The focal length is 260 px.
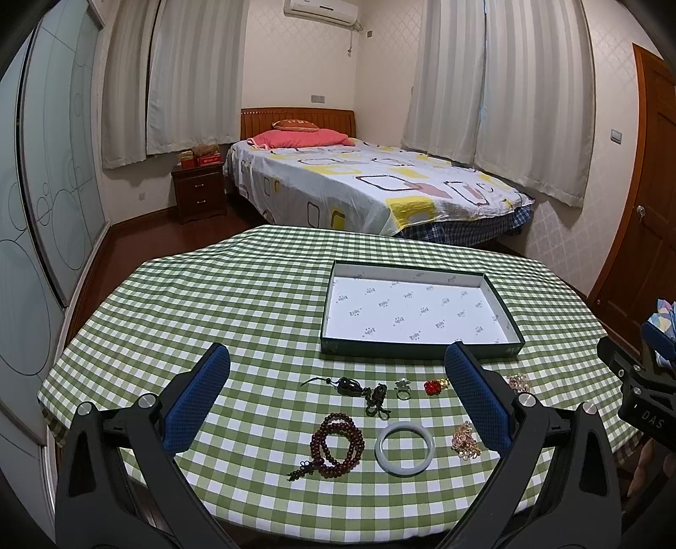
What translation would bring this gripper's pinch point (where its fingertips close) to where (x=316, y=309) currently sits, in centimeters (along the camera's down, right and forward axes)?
(2.8, -3.7, 31.9)

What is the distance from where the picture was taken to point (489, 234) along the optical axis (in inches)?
48.70

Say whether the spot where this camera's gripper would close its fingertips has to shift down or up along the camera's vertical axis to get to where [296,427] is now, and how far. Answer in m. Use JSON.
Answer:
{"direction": "down", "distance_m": 0.145}

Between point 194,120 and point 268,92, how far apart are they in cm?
83.4

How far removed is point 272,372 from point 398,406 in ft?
0.569

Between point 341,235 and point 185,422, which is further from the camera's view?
point 341,235

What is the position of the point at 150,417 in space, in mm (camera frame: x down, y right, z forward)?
(45, -59, 56)

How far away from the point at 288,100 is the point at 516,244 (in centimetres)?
257.5

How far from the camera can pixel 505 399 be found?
6.8 centimetres

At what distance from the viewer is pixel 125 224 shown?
74.17 inches

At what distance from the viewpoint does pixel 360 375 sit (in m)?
0.337

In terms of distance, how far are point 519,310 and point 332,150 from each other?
5.991ft

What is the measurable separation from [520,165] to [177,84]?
2.820m

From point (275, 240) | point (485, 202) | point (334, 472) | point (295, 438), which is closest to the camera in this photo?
point (334, 472)

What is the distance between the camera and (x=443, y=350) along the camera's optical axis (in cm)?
34.7

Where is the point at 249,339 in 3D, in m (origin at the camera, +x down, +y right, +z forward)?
(0.103, -0.138, 0.378)

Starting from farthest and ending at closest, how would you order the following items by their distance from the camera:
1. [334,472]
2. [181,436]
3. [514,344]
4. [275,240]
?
[275,240] → [514,344] → [334,472] → [181,436]

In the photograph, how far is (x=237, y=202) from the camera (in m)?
2.385

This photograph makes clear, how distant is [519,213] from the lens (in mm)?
1388

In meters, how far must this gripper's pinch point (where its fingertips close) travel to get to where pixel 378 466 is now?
0.206

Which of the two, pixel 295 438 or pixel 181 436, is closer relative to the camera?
pixel 181 436

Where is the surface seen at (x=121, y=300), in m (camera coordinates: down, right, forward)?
(0.058, -0.459, 0.409)

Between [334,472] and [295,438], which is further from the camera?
[295,438]

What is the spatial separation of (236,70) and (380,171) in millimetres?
1848

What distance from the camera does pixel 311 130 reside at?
2.178 meters

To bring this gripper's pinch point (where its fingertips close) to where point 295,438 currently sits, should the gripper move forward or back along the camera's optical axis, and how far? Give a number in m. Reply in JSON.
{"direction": "forward", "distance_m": 0.121}

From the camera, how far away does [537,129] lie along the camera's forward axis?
116.1 centimetres
